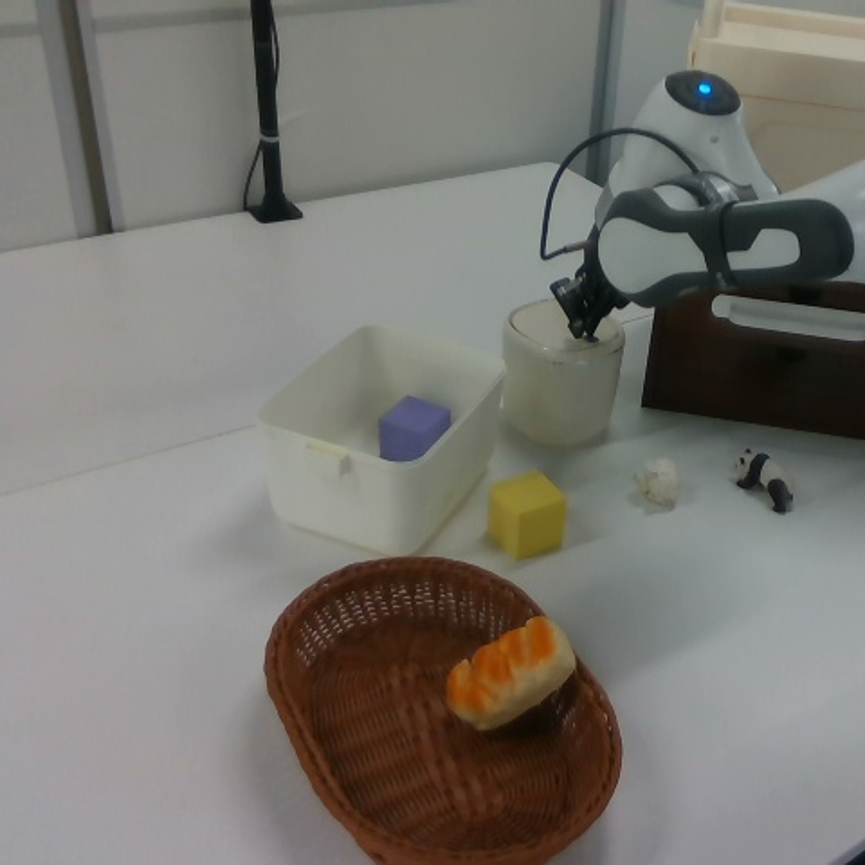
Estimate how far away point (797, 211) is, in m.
0.801
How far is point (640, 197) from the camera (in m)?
0.918
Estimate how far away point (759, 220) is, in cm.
82.4
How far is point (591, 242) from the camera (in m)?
1.116
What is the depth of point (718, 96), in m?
0.960
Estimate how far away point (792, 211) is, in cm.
80.3
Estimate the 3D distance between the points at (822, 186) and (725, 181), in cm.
16.9
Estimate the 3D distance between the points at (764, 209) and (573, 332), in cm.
44.3
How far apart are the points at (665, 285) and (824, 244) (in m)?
0.161
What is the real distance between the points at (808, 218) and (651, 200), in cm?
16.4
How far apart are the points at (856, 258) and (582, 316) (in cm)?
45.2
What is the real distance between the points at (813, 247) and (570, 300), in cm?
39.6
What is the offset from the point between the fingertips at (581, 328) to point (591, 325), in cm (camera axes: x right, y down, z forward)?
1.2, -0.3, -1.0
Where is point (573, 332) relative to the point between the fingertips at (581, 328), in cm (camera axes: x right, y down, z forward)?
-0.8, 0.6, -1.7
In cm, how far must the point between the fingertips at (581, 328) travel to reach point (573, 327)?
2.9
